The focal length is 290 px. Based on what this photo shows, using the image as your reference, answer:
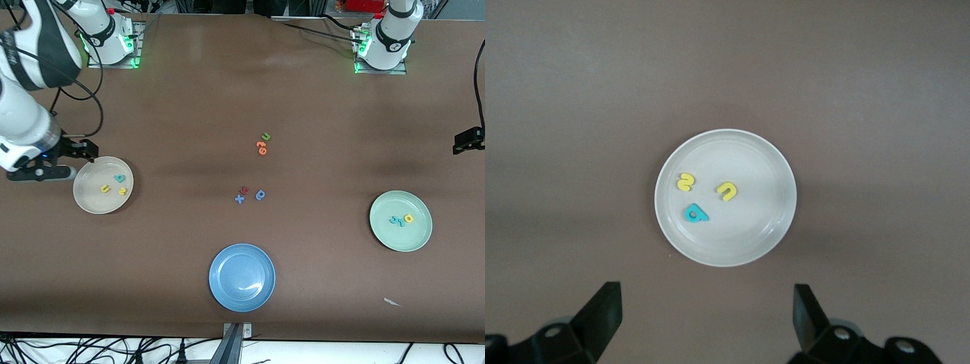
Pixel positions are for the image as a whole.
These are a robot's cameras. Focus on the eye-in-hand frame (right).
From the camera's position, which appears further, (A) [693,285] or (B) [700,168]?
(A) [693,285]

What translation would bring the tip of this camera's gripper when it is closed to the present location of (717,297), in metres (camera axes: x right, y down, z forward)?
(-0.009, 0.123, 0.303)

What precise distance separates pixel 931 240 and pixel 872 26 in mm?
348

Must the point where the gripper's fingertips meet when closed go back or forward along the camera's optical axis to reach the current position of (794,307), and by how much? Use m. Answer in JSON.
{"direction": "back", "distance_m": 0.020}

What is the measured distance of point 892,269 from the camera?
0.483 m

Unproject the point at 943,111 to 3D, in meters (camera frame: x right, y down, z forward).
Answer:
(0.321, -0.108, 0.434)

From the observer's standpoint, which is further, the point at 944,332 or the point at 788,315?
the point at 944,332

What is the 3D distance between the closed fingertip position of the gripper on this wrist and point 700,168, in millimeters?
266

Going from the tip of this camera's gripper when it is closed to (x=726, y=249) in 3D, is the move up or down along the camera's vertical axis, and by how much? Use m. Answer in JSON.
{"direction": "down", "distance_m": 0.040}

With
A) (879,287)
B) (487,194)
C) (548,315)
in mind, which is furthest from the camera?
(879,287)

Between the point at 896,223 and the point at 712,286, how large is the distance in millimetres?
309

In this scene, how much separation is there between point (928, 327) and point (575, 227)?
2.008 ft

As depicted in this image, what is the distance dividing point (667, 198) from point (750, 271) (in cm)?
17.4

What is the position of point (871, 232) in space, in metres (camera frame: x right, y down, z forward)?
(0.226, 0.079, 0.466)

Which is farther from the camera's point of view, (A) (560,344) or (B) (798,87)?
(B) (798,87)

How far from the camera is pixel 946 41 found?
41.4cm

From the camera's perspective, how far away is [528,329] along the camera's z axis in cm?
45.0

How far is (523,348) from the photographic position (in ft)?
0.339

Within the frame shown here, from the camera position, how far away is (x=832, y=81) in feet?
1.349

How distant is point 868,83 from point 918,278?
1.101 ft

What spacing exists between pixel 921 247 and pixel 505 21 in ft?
2.227

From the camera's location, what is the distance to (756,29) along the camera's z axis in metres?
0.388

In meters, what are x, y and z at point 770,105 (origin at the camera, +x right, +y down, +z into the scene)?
(0.057, -0.108, 0.410)

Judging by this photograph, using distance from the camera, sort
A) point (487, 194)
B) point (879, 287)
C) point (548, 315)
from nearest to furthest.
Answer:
point (487, 194), point (548, 315), point (879, 287)

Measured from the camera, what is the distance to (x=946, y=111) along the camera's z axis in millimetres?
435

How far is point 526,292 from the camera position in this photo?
437mm

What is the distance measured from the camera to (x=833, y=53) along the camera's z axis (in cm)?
40.3
